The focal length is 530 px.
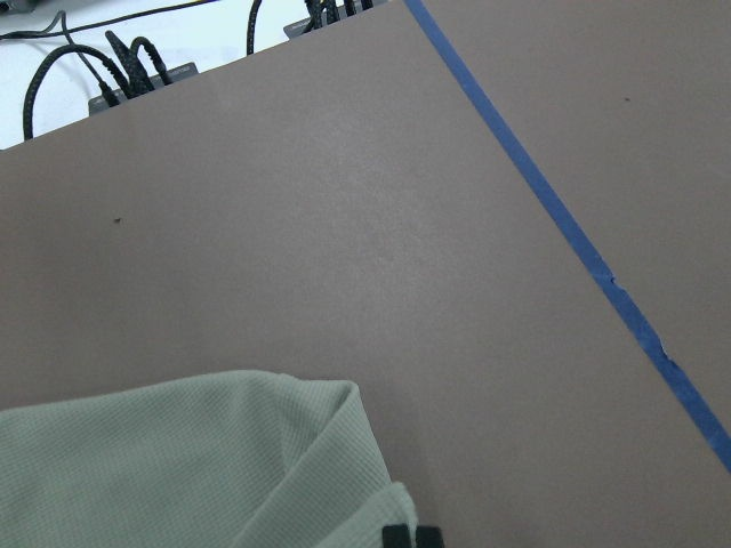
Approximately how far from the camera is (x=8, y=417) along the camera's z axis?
24.6cm

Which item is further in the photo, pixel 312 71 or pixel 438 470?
pixel 312 71

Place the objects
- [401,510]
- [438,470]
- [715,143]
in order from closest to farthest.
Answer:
[401,510] < [438,470] < [715,143]

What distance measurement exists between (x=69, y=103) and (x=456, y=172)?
0.344m

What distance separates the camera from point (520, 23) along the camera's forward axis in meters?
0.335

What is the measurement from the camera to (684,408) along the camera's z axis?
0.774ft

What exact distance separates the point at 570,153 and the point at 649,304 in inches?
3.66

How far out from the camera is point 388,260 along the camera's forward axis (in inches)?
10.63

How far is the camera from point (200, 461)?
0.771 feet

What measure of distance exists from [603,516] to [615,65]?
25.2 cm

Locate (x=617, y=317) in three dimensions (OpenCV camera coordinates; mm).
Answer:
(121, 22, 254)

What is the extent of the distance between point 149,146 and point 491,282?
0.210 m

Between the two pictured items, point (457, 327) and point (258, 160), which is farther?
point (258, 160)

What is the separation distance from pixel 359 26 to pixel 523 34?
10.4 centimetres

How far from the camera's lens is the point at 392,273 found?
267 mm

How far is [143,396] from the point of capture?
24.8cm

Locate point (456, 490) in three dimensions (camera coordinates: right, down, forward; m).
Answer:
(0.038, 0.093, 0.224)

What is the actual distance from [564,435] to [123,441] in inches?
7.82

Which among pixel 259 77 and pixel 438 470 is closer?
pixel 438 470

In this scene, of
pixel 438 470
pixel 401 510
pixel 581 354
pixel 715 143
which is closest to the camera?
pixel 401 510

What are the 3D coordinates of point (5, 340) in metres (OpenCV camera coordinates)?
(-0.181, 0.034, 0.264)

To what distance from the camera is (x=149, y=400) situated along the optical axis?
24.7 centimetres

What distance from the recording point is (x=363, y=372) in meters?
0.245
